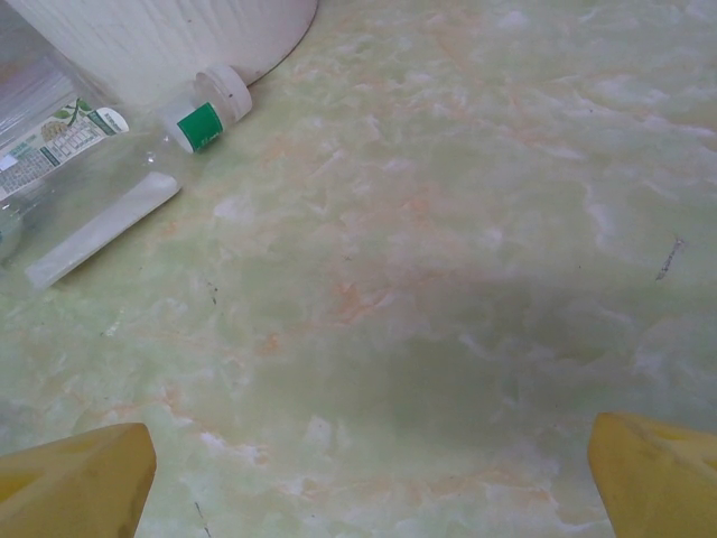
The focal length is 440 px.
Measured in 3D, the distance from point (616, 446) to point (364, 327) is 0.161 m.
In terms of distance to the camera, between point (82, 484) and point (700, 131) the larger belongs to point (700, 131).
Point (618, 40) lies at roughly 0.285 m from the camera.
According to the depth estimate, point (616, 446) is 0.083 m from the camera.
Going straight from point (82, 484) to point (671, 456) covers 0.098 m.
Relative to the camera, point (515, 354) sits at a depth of 0.212 m.
